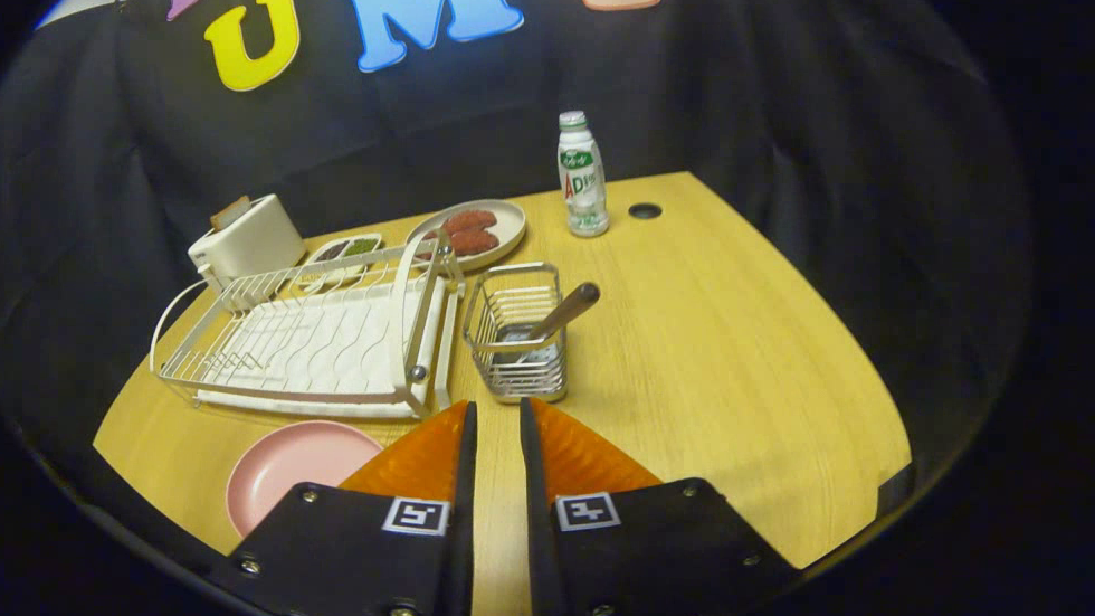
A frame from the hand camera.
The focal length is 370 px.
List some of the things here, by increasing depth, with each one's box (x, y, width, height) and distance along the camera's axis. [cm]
- brown handled utensil: [526, 282, 74, 58], 20.2 cm
- pink plate: [227, 420, 156, 117], 26.1 cm
- white dish rack: [150, 230, 315, 188], 43.0 cm
- white bottle: [558, 111, 51, 126], 47.1 cm
- reddish brown food: [450, 229, 49, 28], 56.5 cm
- white toaster: [188, 195, 117, 98], 59.8 cm
- white plate: [407, 199, 119, 73], 60.5 cm

